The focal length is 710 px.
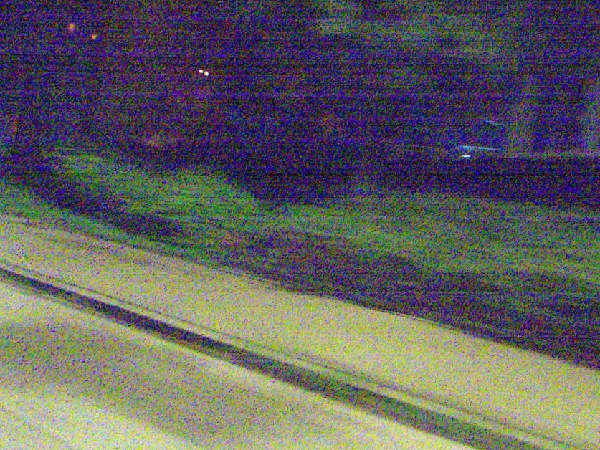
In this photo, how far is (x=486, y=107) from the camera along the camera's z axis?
22.9 meters

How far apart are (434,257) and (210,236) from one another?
3400mm

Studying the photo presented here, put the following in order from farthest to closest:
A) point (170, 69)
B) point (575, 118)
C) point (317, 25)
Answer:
1. point (575, 118)
2. point (170, 69)
3. point (317, 25)

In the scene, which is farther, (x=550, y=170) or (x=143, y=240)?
(x=550, y=170)

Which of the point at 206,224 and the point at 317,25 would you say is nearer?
the point at 317,25

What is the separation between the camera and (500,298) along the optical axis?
8.06m

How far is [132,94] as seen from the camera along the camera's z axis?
16.5 meters

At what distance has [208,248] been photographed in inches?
412

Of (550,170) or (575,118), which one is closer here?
(550,170)

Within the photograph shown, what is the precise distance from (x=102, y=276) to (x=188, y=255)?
1.84m

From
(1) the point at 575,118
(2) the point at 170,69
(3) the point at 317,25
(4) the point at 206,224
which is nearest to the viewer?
(3) the point at 317,25

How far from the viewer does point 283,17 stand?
10.4m

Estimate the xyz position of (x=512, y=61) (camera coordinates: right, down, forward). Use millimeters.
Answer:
(3179, -2356, 10162)

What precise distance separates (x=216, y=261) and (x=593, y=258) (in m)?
4.90

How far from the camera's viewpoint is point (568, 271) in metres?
7.94

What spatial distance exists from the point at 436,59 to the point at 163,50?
8414mm

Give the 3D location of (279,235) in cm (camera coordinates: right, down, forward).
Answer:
(-27, 13, 1037)

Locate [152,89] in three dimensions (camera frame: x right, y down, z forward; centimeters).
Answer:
(-319, -289, 1603)

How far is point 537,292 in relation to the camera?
7.84m

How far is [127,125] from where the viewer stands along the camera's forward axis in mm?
16575

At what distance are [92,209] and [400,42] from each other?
674 cm

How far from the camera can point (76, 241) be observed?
416 inches

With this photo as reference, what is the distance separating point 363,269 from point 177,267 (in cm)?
239
